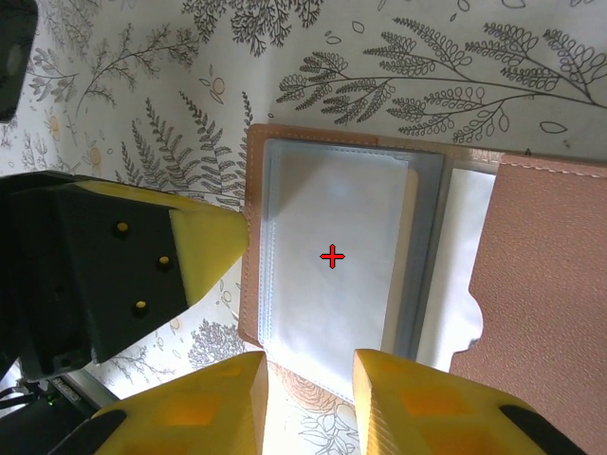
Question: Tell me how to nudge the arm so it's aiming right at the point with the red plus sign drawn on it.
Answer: 0.009 m right; 0.001 m up.

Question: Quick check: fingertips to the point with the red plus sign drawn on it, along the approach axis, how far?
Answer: 0.056 m.

